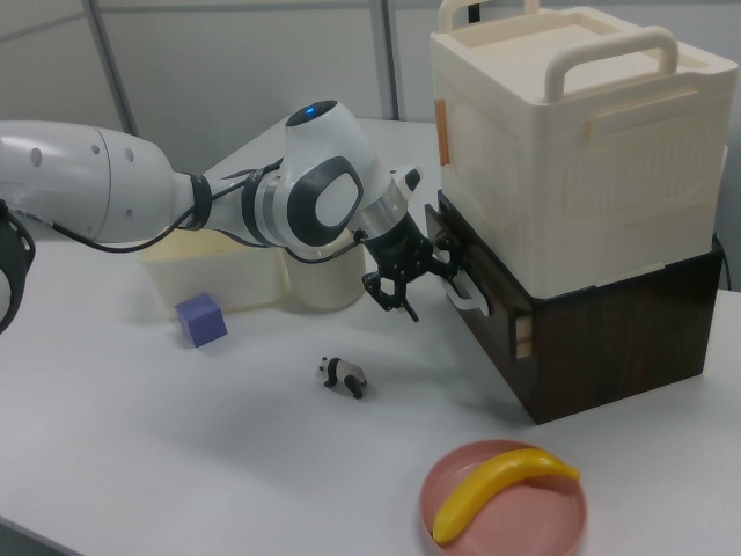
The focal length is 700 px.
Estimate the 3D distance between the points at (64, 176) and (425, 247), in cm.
49.8
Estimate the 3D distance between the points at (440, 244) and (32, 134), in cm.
54.3
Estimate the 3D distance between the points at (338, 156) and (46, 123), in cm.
32.2
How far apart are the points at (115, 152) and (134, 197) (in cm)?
4.3
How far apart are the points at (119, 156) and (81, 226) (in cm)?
7.1
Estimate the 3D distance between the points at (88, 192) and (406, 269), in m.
0.473
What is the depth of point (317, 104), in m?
0.840
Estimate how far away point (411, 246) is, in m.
0.932
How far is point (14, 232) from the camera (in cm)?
56.3
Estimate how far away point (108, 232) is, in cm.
64.0
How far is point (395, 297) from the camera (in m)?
1.013
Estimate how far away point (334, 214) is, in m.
0.810
